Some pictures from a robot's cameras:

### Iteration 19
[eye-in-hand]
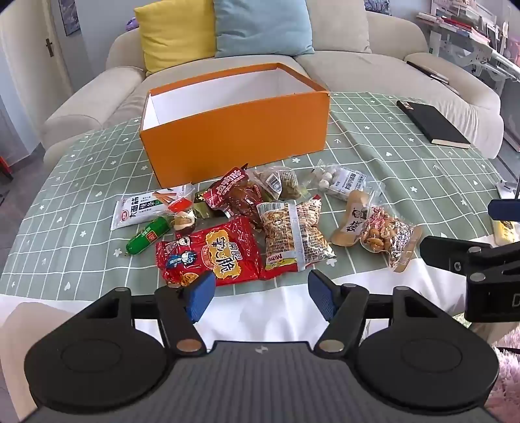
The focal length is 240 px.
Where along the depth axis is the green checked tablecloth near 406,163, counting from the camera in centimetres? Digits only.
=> 38

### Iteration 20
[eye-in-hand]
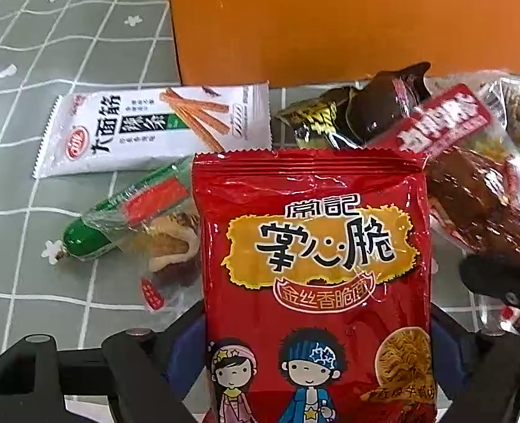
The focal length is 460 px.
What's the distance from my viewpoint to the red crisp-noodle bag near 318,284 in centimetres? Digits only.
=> 14
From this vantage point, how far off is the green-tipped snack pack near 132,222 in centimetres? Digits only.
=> 21

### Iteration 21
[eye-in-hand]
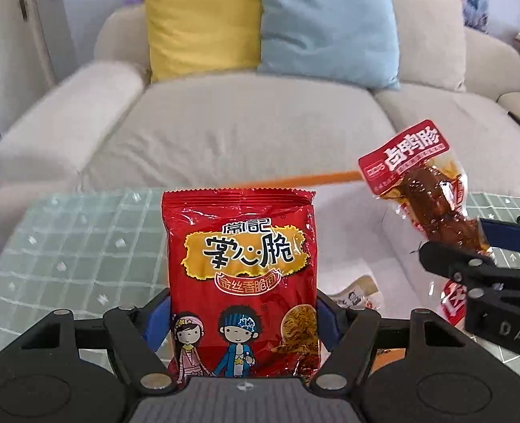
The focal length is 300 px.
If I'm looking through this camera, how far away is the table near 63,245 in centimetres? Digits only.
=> 40
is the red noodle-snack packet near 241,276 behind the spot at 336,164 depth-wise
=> nope
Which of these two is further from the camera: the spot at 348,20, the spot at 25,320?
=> spot at 348,20

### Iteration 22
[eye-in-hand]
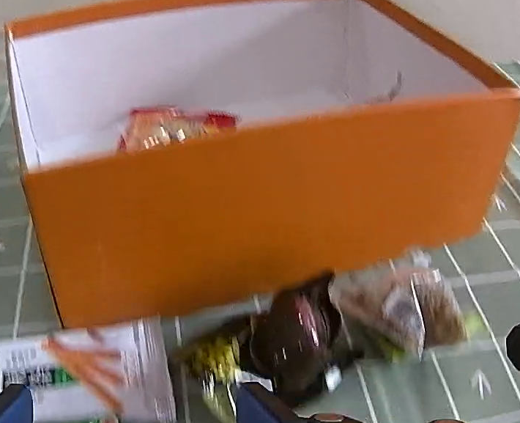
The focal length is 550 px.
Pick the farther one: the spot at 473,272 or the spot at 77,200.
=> spot at 473,272
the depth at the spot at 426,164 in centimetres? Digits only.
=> 30
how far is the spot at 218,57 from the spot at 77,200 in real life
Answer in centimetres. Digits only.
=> 25
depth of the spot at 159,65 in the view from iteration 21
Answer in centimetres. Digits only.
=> 85
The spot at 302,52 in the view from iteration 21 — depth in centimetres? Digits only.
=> 77
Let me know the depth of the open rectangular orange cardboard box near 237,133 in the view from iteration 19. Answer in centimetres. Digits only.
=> 33
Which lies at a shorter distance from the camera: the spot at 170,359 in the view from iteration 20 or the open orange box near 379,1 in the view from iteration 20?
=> spot at 170,359 in the view from iteration 20
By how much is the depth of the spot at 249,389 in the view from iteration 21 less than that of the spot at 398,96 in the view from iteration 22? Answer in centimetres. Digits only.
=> 37
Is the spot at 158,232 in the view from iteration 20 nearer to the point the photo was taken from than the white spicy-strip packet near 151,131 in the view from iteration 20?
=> yep
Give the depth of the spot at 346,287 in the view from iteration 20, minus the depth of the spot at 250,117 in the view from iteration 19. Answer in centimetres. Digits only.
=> -18
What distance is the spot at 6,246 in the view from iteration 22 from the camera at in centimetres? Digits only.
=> 33
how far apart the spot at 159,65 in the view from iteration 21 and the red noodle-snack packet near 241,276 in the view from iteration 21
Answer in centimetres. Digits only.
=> 94
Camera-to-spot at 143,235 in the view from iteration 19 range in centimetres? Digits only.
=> 29
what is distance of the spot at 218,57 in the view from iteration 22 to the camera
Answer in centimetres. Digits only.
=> 44
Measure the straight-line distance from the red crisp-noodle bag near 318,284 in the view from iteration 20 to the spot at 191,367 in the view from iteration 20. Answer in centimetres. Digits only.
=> 5
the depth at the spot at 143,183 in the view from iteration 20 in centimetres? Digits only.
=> 22
